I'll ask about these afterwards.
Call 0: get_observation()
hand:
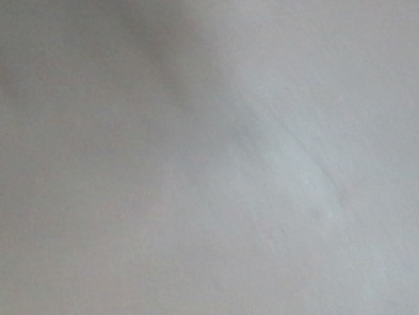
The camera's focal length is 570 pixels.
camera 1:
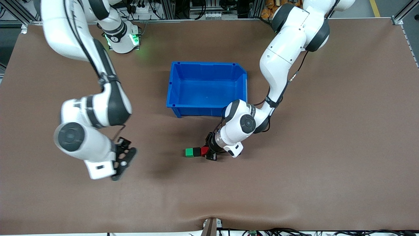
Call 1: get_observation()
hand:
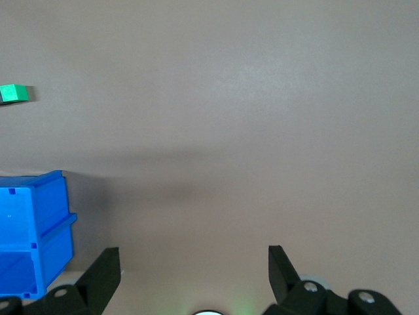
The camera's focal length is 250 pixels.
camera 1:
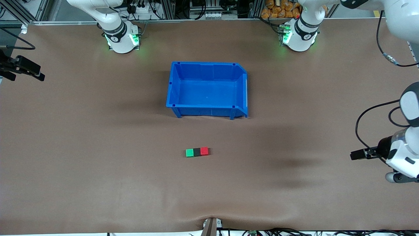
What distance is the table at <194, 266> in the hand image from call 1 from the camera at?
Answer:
~68.0 cm
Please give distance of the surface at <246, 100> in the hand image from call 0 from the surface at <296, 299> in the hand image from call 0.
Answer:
~13.6 cm
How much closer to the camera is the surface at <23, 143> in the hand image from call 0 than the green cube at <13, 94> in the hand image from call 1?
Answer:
21.4 cm
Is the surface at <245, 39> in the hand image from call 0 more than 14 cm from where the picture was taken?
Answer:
yes
